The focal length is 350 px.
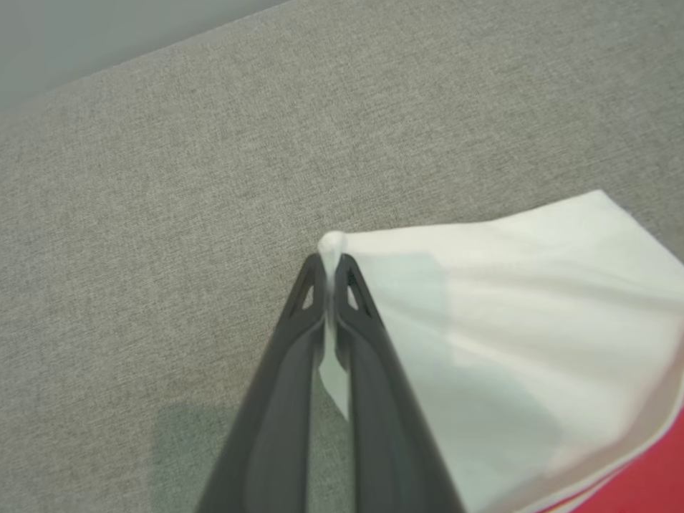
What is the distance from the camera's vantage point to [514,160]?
161 mm

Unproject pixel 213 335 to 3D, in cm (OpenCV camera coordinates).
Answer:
(-5.5, 3.4, 14.9)

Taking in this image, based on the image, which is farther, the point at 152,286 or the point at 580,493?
the point at 152,286

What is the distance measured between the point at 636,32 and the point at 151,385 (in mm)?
290

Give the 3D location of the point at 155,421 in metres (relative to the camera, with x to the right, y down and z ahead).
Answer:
(-0.079, 0.070, 0.144)

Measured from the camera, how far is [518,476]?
0.432 ft

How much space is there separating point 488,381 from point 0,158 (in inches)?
10.61

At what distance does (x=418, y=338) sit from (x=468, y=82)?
0.411ft

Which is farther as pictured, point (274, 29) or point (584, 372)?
point (274, 29)

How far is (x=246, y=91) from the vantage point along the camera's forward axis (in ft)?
0.577

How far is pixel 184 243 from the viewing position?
0.158m

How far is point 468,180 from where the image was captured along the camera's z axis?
159 mm

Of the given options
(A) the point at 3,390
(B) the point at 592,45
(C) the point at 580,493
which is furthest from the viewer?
(B) the point at 592,45

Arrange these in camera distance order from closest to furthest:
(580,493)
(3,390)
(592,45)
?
(580,493) → (3,390) → (592,45)

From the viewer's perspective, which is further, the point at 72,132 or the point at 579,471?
the point at 72,132

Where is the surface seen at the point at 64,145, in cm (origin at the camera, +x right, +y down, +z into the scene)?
(-14.9, -6.0, 17.4)

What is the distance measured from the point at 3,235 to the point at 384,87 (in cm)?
20.9

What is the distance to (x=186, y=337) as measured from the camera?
5.87 inches

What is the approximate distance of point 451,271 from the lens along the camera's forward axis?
0.146 metres

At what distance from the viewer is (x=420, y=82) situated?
0.172 metres

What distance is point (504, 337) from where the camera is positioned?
0.142 m

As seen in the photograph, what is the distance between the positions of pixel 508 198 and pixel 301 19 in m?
0.147

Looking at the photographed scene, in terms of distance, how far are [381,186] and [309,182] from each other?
0.033 m
